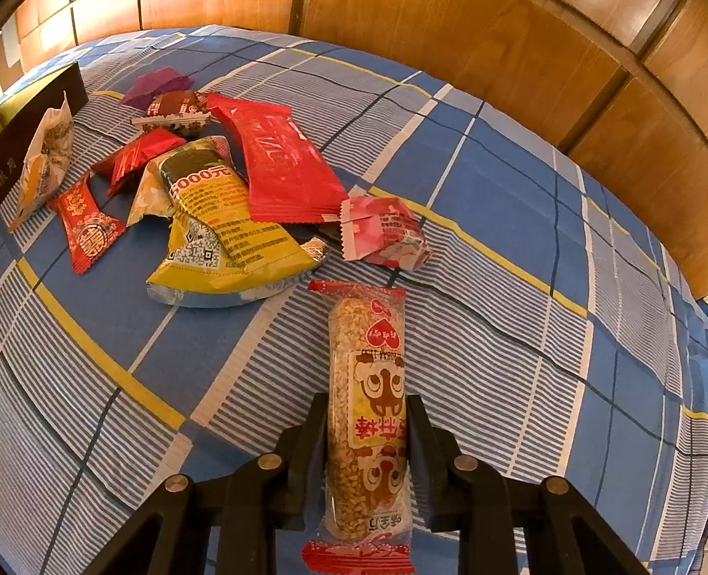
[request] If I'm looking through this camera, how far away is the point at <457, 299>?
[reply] Close to 14.9 cm.
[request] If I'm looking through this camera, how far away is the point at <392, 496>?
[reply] Close to 8.1 cm.
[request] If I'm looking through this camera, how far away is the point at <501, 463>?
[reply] Close to 11.3 cm.
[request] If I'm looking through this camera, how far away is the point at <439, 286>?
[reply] Close to 15.0 cm.
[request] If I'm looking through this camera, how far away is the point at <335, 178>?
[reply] Close to 16.0 cm.
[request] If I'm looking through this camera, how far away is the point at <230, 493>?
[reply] Close to 5.7 cm.
